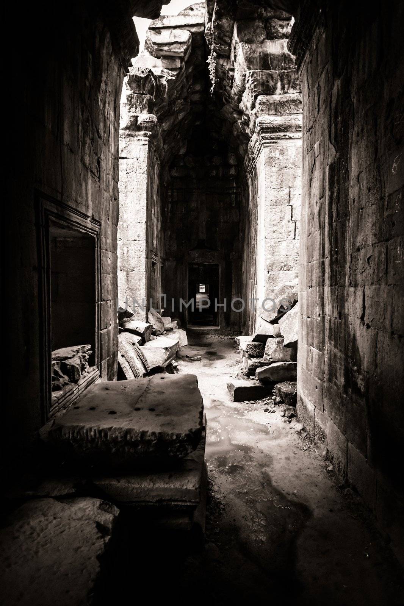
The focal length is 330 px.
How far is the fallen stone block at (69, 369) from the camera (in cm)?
332.8
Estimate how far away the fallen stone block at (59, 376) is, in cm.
319.3
